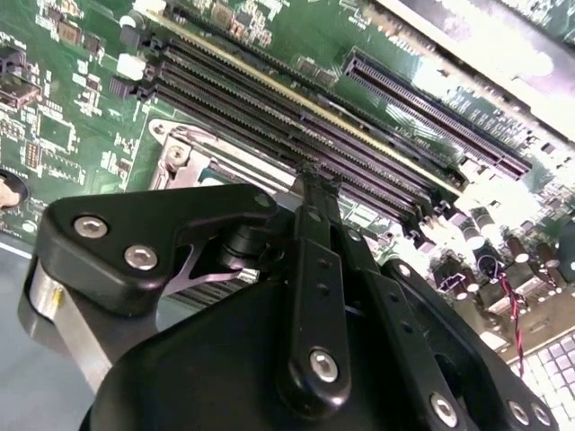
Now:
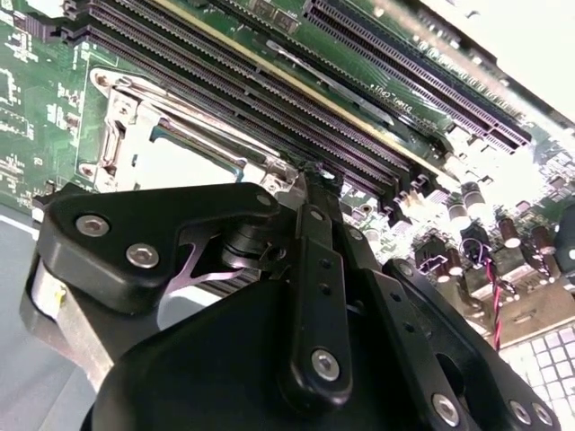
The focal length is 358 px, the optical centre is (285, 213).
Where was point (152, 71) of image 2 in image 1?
[206, 120]
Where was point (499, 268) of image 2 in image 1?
[510, 282]
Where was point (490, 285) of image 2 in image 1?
[504, 298]
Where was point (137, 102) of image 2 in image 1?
[190, 147]
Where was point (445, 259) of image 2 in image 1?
[463, 277]
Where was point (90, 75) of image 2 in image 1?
[148, 125]
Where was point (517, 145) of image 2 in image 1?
[521, 173]
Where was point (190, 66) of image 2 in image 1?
[240, 115]
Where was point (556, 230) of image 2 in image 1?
[556, 246]
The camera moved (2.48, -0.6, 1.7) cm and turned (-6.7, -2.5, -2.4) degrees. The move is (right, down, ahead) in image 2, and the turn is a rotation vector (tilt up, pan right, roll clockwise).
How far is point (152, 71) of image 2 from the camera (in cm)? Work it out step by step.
Same point in image 1: (206, 120)
Lens distortion: small
Without the rotation = (206, 120) rotated by (6.7, 2.5, 2.4) degrees = (224, 72)
Parallax in x = 224 - 152 = 72 px
Pixels from centre = 224 - 285 = -61 px
Depth = (focal length × move right - pixels from centre × move ahead) / parallax = (358 × 2.48 - (-61) × 1.7) / 72 = (887.84 - (-103.7)) / 72 = 991.54 / 72 = 13.8 cm
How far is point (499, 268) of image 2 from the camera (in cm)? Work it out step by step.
Same point in image 1: (510, 282)
Lens distortion: small
Without the rotation = (510, 282) rotated by (6.7, 2.5, 2.4) degrees = (526, 250)
Parallax in x = 526 - 499 = 27 px
Pixels from centre = 526 - 285 = 241 px
Depth = (focal length × move right - pixels from centre × move ahead) / parallax = (358 × 2.48 - 241 × 1.7) / 27 = (887.84 - 409.7) / 27 = 478.14 / 27 = 17.7 cm
